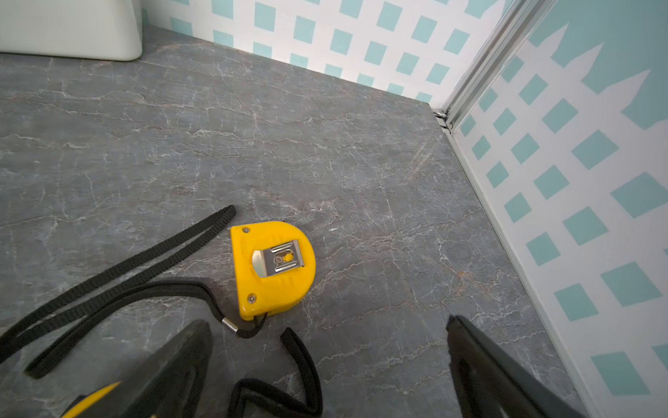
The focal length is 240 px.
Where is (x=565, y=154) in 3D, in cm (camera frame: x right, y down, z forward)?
(28.1, -6.2, 30.0)

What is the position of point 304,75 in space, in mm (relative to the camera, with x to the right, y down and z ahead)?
(-49, -199, 378)

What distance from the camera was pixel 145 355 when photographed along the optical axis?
132 mm

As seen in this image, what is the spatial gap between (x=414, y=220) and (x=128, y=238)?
24.8 centimetres

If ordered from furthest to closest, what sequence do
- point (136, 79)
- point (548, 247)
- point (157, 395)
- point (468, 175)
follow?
point (468, 175), point (548, 247), point (136, 79), point (157, 395)

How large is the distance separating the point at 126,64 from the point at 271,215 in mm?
254

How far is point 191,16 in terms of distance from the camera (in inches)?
13.88

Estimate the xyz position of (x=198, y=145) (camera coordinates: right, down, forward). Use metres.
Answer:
(-0.133, -0.058, 0.230)

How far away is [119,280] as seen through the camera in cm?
14.8

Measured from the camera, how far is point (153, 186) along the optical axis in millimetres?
191

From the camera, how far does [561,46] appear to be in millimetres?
314

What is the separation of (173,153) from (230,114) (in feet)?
0.269

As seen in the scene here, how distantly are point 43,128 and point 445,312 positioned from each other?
1.196 ft

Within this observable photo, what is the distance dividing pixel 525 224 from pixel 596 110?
5.48 inches

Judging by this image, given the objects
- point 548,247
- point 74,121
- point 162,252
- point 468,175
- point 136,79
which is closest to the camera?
point 162,252

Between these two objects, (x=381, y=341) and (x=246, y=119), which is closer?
(x=381, y=341)

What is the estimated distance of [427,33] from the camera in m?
0.401

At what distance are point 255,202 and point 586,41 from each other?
0.419 meters

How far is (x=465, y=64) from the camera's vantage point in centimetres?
44.0

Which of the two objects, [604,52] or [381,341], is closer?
[381,341]

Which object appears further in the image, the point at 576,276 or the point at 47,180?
the point at 576,276

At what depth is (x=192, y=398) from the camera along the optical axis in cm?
8.6

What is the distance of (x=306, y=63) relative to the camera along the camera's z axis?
0.415 meters
